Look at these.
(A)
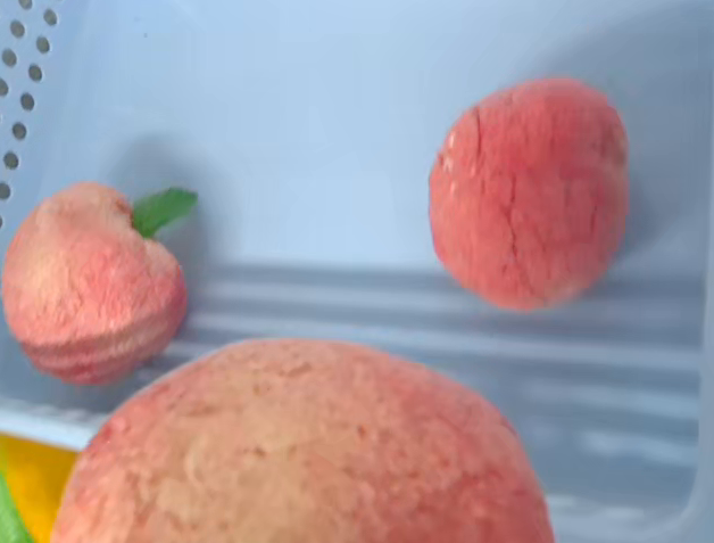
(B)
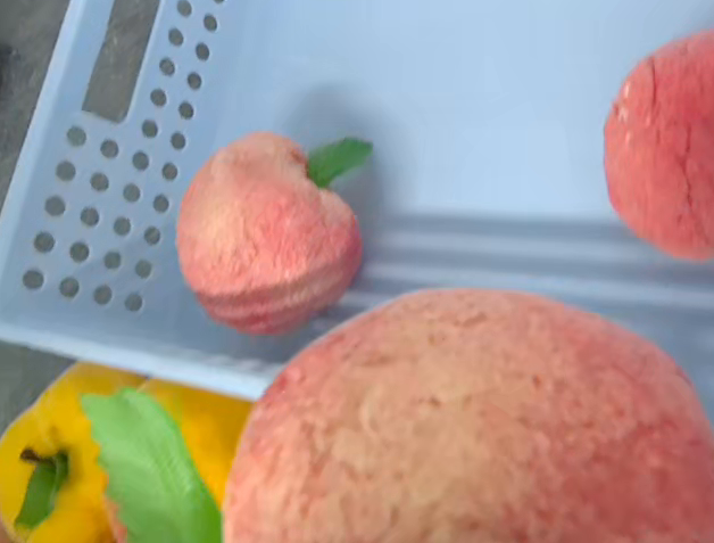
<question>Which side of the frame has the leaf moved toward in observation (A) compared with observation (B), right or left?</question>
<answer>left</answer>
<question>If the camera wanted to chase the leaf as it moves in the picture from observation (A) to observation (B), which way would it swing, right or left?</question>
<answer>right</answer>
